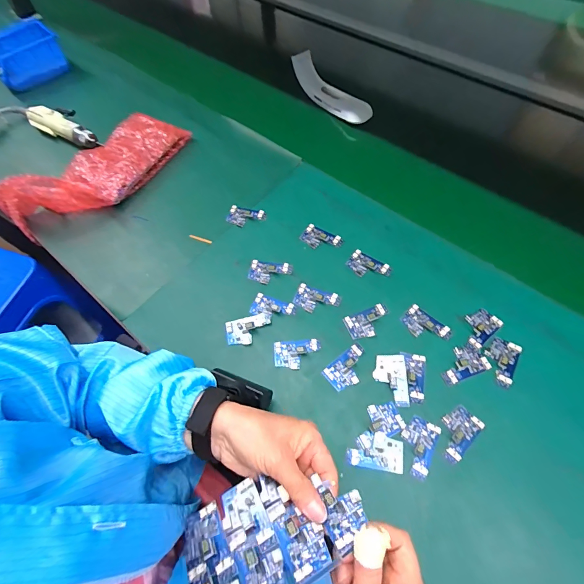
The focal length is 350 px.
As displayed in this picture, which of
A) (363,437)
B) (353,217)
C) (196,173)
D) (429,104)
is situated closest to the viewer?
(363,437)

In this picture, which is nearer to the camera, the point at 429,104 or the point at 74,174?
the point at 74,174

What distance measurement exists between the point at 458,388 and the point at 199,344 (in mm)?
321

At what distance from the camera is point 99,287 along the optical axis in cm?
50.9

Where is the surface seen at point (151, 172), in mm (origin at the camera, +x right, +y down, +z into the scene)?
(-243, -206, 608)

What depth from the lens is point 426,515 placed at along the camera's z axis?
35.2 centimetres

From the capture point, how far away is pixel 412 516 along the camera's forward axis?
1.157ft

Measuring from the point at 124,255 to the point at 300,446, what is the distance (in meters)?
0.40

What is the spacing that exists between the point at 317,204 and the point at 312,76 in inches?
12.40

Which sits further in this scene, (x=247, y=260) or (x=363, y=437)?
(x=247, y=260)

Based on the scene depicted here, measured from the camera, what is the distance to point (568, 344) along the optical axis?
42.5cm

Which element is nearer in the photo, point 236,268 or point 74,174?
point 236,268

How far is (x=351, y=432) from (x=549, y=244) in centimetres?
40.6

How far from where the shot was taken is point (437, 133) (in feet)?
6.74

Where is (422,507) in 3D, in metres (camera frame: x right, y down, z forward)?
(0.132, 0.219, 0.356)

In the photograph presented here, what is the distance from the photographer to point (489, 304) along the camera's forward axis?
1.481 ft

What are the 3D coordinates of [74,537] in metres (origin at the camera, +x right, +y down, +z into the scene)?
(-0.130, 0.147, 0.210)

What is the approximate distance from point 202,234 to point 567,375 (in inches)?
20.19

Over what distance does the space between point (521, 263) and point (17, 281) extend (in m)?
1.10

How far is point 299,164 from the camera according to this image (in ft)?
1.95

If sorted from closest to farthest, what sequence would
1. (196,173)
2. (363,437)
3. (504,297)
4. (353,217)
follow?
(363,437), (504,297), (353,217), (196,173)

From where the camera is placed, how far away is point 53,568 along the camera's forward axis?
0.634 ft

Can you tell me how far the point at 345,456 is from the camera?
0.38m
